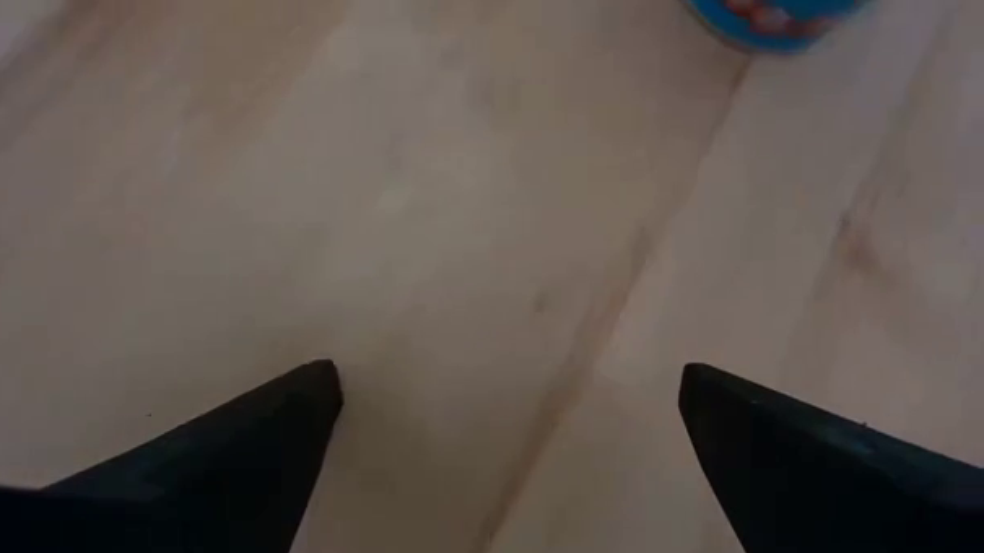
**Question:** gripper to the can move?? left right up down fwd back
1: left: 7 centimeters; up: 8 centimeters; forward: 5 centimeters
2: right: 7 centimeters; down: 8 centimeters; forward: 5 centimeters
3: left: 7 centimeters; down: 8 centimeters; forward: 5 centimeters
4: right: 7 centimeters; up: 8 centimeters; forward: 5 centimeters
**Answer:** 4

